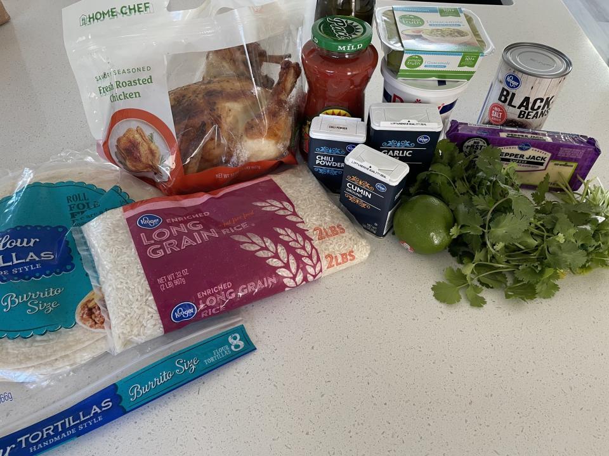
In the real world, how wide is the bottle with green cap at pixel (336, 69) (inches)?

2.8

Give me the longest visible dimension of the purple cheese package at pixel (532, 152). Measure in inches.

6.1

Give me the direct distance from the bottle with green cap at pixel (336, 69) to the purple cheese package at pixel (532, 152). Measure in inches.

8.7

